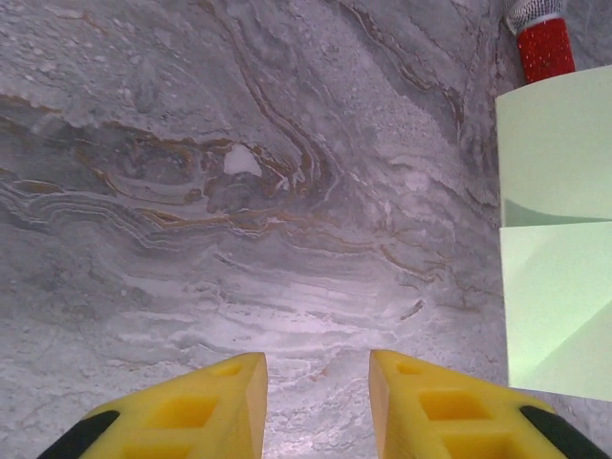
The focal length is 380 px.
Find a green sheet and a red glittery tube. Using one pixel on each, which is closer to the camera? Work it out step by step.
Green sheet: at (556, 120), depth ≈ 22.8 cm
Red glittery tube: at (545, 48), depth ≈ 33.2 cm
Compare the depths: 22.8 < 33.2
Answer: green sheet
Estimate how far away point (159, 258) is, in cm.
17.9
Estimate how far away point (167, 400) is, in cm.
7.0
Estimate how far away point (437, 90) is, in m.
0.30
